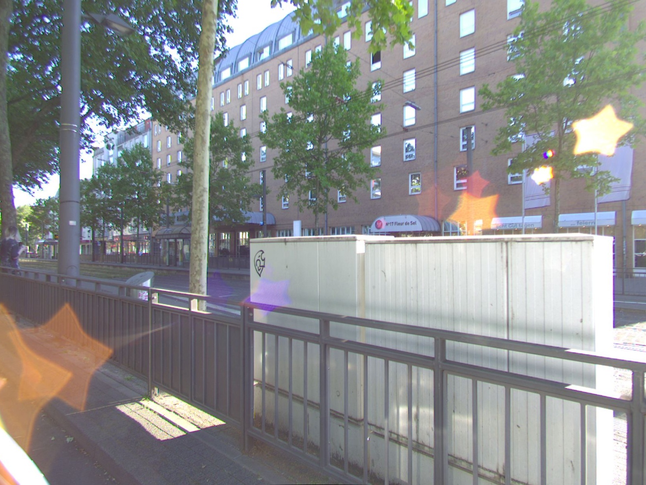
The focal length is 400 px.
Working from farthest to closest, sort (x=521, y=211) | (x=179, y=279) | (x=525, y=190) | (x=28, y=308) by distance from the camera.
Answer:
(x=521, y=211), (x=179, y=279), (x=525, y=190), (x=28, y=308)

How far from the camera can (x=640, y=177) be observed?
2265 cm

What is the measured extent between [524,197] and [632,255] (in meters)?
6.71

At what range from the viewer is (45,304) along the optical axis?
6.03m

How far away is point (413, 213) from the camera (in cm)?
3233

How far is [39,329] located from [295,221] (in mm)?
35318

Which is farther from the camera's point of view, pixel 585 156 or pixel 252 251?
pixel 585 156

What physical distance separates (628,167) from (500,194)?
8.94m

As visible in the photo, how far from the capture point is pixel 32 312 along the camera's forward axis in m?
6.64

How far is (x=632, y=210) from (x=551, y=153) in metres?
13.1

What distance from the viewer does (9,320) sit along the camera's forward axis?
7738mm

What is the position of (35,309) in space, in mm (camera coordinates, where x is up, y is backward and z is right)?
(-1042, -6441, -4603)

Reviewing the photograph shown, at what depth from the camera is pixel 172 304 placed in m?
10.3

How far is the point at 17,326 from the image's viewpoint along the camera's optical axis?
712 centimetres

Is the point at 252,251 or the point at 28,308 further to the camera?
the point at 28,308

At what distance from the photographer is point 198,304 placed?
10.5 m

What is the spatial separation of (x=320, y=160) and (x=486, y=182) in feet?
45.9

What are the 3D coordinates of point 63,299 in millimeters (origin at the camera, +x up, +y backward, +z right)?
(-738, -5373, -3469)

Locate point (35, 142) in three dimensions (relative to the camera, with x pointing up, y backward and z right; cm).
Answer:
(476, -1959, -1403)

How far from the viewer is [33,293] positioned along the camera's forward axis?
21.3 ft

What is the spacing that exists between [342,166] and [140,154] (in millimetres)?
28278

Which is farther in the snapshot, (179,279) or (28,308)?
(179,279)

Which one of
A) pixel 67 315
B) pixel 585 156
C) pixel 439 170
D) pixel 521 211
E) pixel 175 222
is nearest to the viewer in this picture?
pixel 67 315
